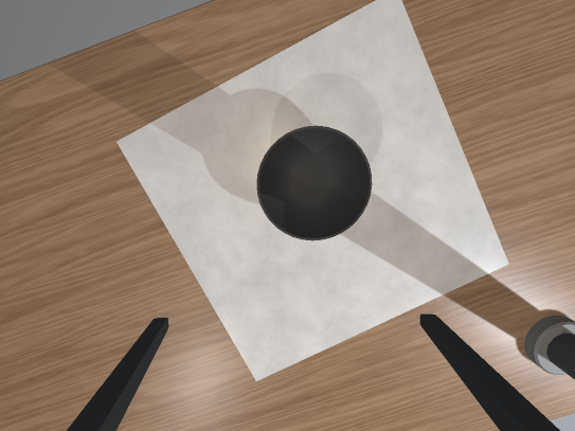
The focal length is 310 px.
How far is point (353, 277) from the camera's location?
490 millimetres

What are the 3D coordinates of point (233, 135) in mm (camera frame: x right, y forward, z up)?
(-77, 434, 114)

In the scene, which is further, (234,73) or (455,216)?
(455,216)

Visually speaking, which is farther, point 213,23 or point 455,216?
point 455,216

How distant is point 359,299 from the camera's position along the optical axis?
1.635 feet

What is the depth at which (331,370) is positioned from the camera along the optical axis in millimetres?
522

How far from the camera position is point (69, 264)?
17.98 inches

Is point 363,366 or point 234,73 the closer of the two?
point 234,73

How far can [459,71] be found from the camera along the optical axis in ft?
1.439

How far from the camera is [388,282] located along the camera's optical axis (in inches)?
19.51

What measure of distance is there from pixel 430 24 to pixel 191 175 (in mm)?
387

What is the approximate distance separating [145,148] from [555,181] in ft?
1.955

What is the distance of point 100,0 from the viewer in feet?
3.728

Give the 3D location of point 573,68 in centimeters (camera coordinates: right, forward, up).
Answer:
(39.2, 44.9, 20.4)

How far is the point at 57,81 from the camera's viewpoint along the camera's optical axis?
40.3 cm

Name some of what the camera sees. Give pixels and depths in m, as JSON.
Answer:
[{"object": "bowl", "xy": [313, 183], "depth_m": 0.452}]

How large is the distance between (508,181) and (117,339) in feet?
2.102

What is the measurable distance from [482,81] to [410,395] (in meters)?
0.496
